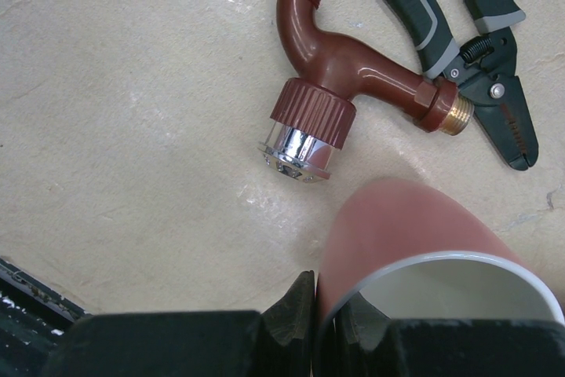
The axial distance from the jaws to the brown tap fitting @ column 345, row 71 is 0.07m.
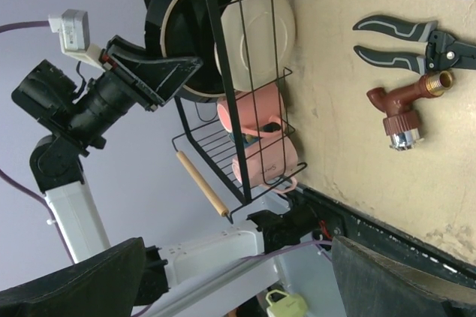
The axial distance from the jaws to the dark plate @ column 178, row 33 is 0.36m.
